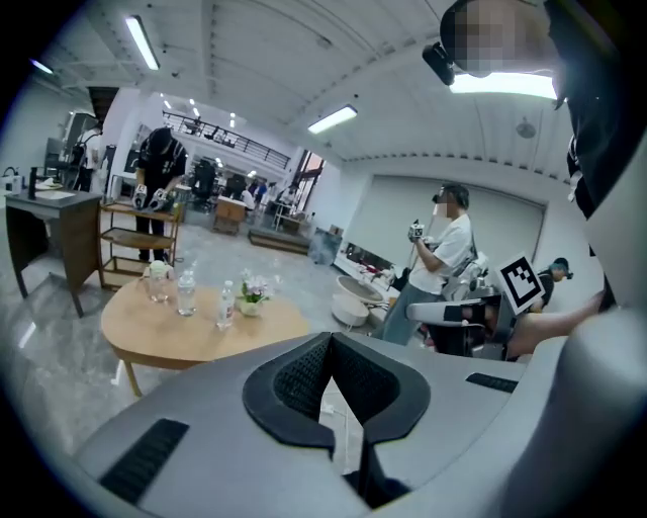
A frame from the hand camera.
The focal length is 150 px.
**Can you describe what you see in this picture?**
Past your dark gripper jaws is a large, bright indoor space with a light wooden table holding clear bottles and a small flower pot, a wooden shelf cart and a desk on the left, and several people standing or working around the room.

**Distance of point 367,269 from the lens? (Unit: feet) Round it. Tell me briefly.**
The camera sees point 367,269 at a depth of 10ft.

**Please determine whether the table at 193,329 is closer to the camera than point 365,311. (yes/no)**
Yes.

**Say the depth of point 431,137. (Unit: feet) Round it. Tell me briefly.**
Measured from the camera, point 431,137 is 6ft away.

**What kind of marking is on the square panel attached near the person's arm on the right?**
It has a blocky black-and-white pattern, like a fiducial marker.

**Is it point 362,267 or point 329,223 that's closer to the camera? Tell me briefly.**
Depth-wise, of point 362,267 and point 329,223, the nearer is point 362,267.

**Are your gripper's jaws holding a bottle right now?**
No, they aren't.

